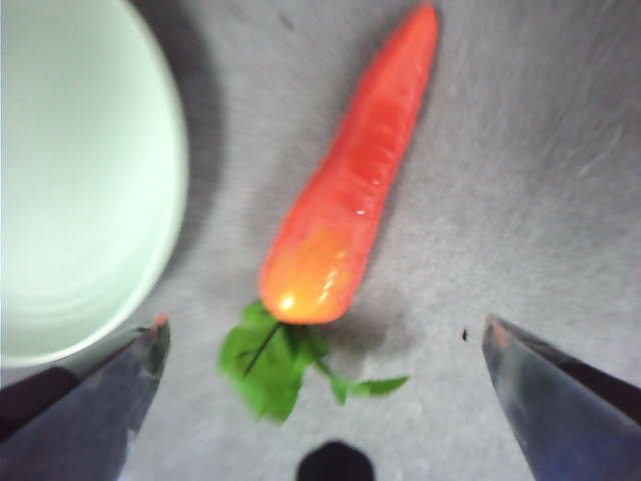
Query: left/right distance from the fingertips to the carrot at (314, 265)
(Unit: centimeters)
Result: 0.5 to the left
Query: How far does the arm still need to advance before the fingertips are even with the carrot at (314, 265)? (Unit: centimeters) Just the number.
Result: 5.2
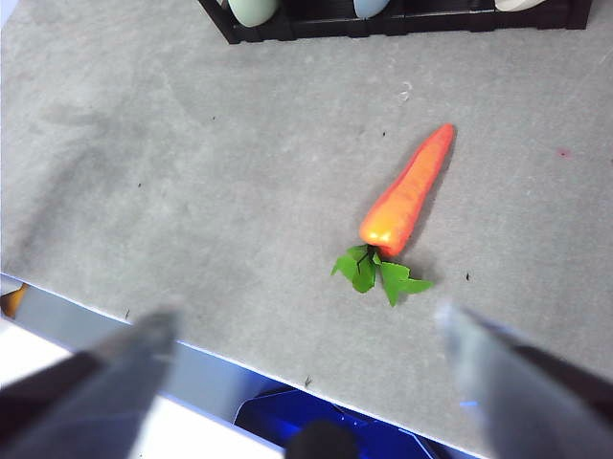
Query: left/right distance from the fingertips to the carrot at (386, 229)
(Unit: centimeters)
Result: 6.2 to the right
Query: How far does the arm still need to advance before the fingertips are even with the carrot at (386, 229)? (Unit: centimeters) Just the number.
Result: 22.4
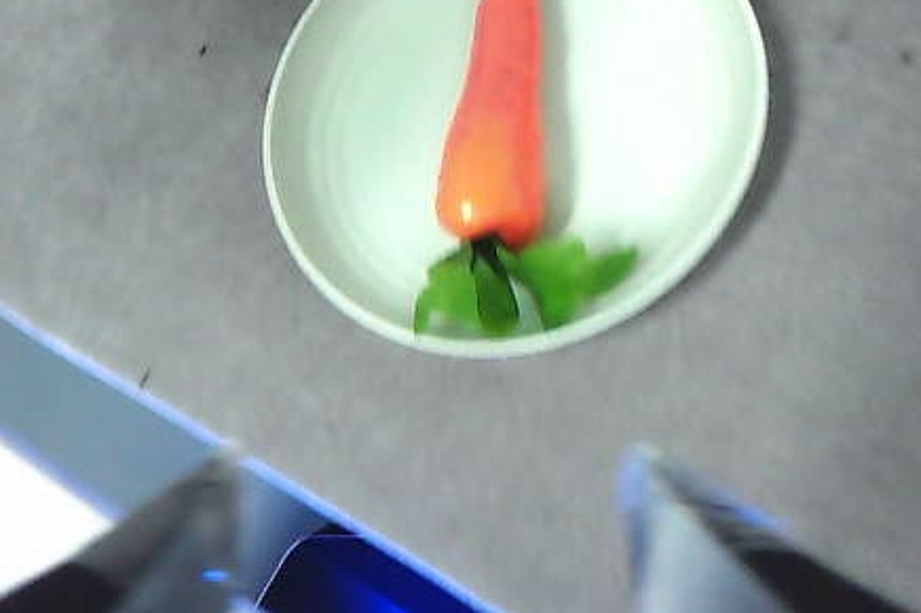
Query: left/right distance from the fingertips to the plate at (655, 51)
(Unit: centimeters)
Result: 8.7 to the right
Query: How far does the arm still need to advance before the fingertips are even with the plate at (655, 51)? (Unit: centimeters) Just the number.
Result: 27.5
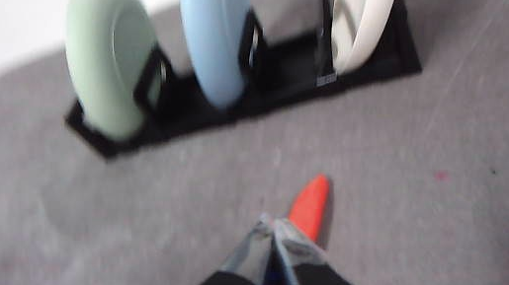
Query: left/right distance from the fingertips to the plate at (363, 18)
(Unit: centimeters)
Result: 7.7 to the right
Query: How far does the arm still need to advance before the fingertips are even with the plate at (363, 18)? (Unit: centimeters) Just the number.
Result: 27.6
